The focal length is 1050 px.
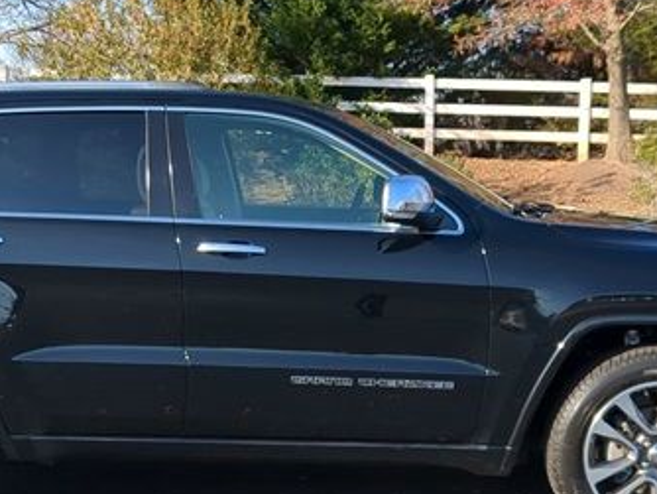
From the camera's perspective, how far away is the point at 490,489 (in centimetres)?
486

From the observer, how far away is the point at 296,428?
406 centimetres

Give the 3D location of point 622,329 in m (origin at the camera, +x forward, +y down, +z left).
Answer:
(4.15, 0.32, -1.15)

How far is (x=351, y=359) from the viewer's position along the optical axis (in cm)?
401

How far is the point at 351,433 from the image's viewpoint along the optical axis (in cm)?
407

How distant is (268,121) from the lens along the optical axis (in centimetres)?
424

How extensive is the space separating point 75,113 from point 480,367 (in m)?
1.91

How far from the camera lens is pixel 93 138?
166 inches

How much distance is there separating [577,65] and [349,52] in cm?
650

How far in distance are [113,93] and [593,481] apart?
8.04ft

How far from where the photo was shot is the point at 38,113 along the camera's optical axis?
4245mm

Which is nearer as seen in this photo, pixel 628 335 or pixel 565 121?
pixel 628 335

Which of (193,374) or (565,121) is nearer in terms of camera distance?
(193,374)

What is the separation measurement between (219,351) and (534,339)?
3.94 ft

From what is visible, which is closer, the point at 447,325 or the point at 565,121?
the point at 447,325

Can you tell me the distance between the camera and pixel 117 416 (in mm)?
4065

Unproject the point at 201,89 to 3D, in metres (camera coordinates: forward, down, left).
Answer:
(4.40, -0.66, 0.53)

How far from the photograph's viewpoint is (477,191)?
4397 mm

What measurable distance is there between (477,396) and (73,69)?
11.2 metres

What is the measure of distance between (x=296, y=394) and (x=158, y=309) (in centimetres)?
62

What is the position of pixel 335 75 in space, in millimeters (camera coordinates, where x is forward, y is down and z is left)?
(20098, -3243, -123)
